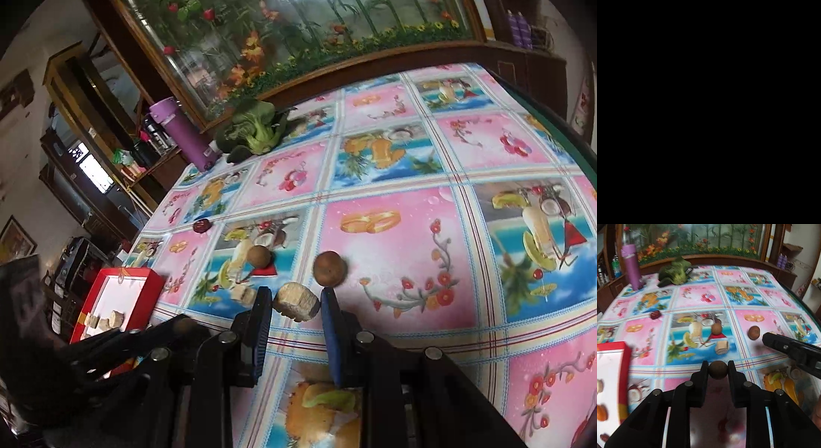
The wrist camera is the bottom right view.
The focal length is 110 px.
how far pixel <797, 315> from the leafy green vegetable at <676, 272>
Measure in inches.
16.8 in.

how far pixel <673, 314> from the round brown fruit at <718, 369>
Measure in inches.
6.9 in.

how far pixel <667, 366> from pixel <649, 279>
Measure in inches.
18.7 in.

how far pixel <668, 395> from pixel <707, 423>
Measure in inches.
3.1 in.

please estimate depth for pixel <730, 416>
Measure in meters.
0.108 m.

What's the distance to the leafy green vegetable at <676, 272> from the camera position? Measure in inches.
11.6 in.

